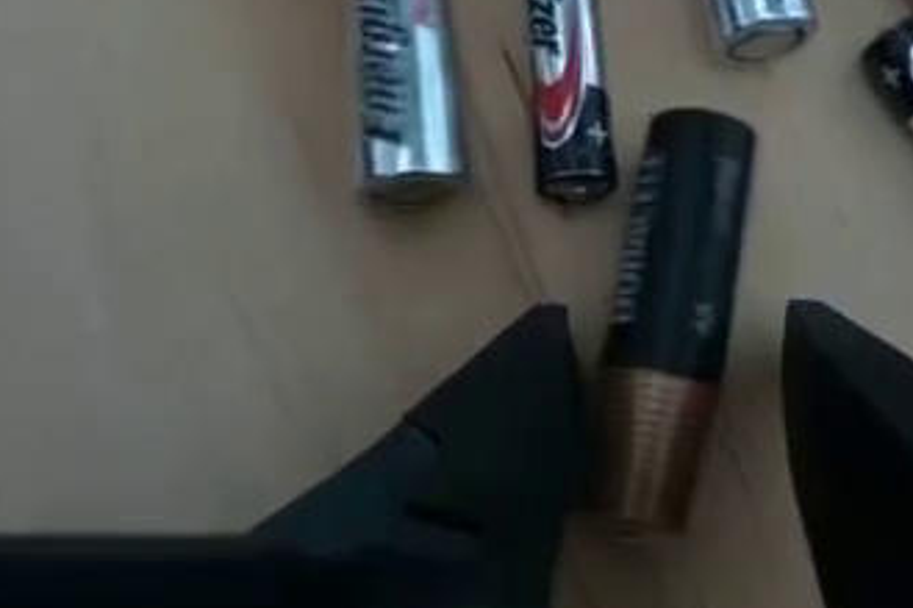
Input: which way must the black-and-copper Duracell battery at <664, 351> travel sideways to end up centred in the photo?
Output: Left.
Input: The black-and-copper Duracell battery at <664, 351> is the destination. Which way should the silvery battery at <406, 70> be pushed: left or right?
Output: Right.
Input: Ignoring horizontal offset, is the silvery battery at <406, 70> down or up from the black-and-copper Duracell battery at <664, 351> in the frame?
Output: Up.
